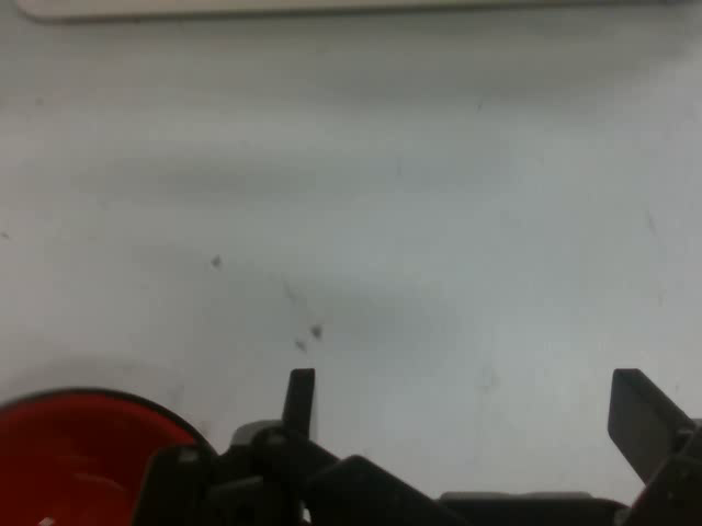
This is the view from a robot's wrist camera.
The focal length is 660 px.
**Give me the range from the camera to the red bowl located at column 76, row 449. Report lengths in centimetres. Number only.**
31.5

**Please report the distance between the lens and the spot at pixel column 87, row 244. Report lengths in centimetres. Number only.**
37.8

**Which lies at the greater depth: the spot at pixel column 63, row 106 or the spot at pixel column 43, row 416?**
spot at pixel column 63, row 106

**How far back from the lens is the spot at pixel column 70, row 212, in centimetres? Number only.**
38.6

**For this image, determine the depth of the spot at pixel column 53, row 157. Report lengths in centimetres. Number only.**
40.1

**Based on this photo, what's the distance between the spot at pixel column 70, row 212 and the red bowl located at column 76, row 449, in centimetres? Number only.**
14.1

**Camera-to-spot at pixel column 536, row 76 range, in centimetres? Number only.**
43.9

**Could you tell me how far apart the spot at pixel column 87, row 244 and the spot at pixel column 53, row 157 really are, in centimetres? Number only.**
6.5

